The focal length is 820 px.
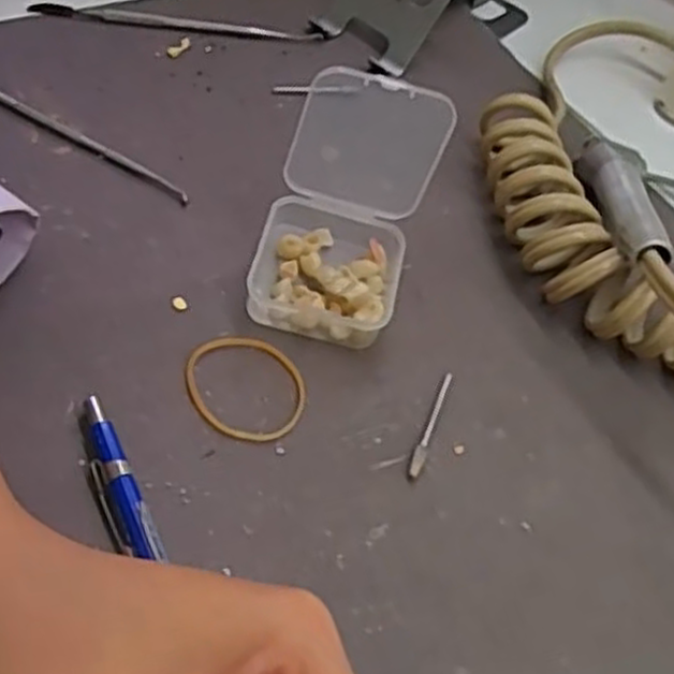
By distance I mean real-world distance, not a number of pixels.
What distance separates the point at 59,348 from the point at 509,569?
17.3cm

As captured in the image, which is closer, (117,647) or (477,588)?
(117,647)

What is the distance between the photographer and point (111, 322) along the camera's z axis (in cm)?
30.4

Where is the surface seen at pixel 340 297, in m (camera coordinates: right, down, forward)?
(0.000, -0.015, 0.315)

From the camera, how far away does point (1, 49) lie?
391mm

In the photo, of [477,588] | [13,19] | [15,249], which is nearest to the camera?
[477,588]

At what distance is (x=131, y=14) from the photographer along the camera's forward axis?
0.426 m

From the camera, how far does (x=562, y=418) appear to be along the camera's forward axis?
0.324 m

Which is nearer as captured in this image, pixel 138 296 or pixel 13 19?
pixel 138 296

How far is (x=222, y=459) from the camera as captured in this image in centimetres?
28.3

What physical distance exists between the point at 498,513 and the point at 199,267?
0.472 ft

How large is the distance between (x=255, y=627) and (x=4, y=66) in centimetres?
32.3

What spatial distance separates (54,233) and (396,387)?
15.2 centimetres

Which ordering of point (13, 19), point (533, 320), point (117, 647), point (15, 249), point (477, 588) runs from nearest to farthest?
point (117, 647) → point (477, 588) → point (15, 249) → point (533, 320) → point (13, 19)

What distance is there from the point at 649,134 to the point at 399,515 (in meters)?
0.278

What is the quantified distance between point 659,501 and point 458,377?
3.09 inches

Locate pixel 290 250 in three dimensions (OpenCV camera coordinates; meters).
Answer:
(-0.020, -0.035, 0.331)

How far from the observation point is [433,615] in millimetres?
268

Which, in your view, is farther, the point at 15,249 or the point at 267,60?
the point at 267,60

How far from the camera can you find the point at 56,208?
331 mm

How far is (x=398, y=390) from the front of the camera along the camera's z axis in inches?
12.38

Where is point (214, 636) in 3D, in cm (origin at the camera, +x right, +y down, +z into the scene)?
(-2.5, 6.1, 16.7)

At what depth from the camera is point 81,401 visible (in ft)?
0.917
